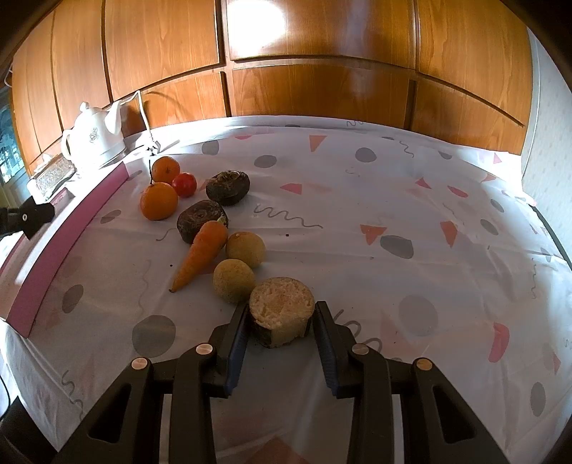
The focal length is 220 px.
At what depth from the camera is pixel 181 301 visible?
13.0 cm

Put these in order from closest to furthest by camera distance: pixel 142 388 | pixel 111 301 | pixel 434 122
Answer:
pixel 142 388
pixel 111 301
pixel 434 122

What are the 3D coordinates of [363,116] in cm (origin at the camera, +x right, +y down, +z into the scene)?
(16.8, -27.2, 36.9)

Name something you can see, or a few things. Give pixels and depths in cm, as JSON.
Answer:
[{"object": "pale chunk", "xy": [280, 312], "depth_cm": 10.2}]

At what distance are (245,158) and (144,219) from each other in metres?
0.165

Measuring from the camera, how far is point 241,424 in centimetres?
7.8

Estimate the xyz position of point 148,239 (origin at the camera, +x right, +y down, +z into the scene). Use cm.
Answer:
(-12.1, -0.9, 17.5)

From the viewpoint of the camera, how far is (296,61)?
31.4 cm

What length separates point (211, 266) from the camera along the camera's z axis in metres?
0.152

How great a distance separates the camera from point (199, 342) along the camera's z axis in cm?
11.0

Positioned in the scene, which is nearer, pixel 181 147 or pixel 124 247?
pixel 124 247

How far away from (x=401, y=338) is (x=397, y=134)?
40.7cm

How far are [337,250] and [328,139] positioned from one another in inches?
7.85

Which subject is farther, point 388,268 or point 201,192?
point 201,192

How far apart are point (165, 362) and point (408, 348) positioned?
4.86 inches

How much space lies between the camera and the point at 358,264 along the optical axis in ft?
0.490

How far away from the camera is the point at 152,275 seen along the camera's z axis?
0.477 feet

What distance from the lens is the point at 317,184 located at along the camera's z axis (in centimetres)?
23.2
